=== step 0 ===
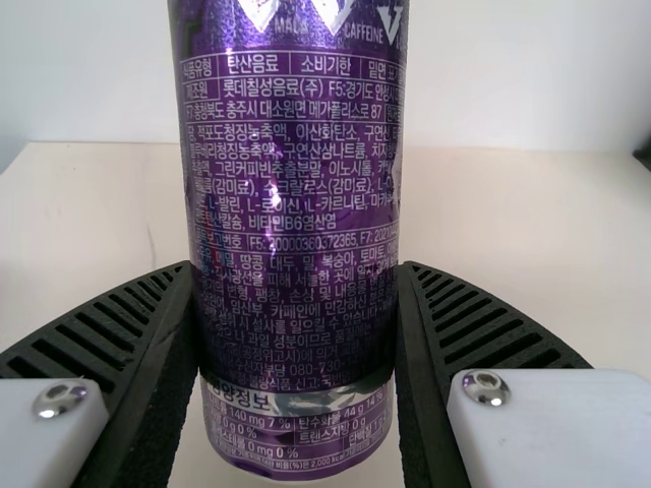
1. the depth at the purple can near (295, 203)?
It's about 8.5 cm away.
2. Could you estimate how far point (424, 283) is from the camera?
Maybe 11.4 cm.
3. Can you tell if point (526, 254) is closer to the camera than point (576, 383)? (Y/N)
N
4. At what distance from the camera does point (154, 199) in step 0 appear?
That's 24.4 cm.
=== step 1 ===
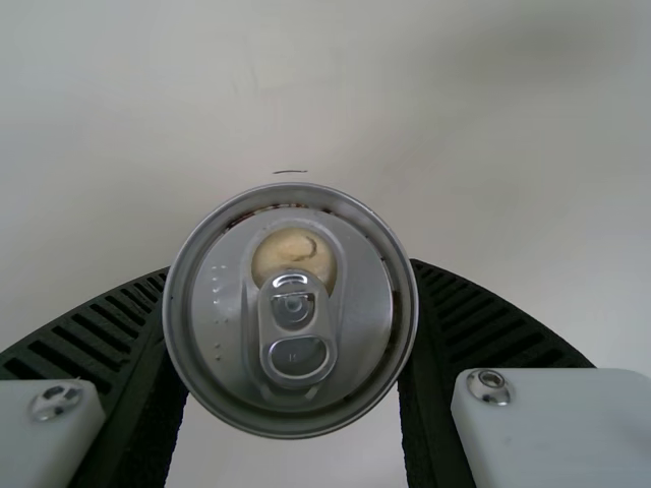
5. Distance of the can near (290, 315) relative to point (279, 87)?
About 23.9 cm.
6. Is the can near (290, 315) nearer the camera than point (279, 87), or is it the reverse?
Looks like the can near (290, 315).
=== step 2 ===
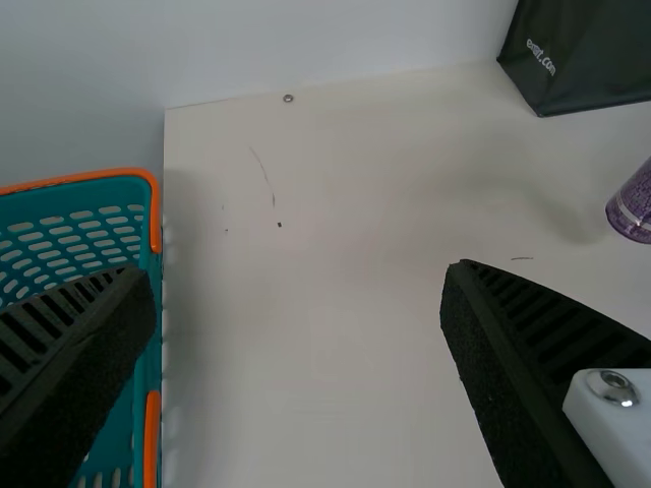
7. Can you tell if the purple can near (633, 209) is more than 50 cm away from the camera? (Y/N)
N
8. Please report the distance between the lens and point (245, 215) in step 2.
Roughly 44.2 cm from the viewpoint.
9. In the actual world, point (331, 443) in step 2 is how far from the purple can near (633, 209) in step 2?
Roughly 32.5 cm.
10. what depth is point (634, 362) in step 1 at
The camera is 25.6 cm from point (634, 362) in step 1.
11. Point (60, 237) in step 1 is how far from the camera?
It's about 25.1 cm away.
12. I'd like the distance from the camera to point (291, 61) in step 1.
Looks like 29.9 cm.
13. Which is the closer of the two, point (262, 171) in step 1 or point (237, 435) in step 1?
It's point (237, 435) in step 1.
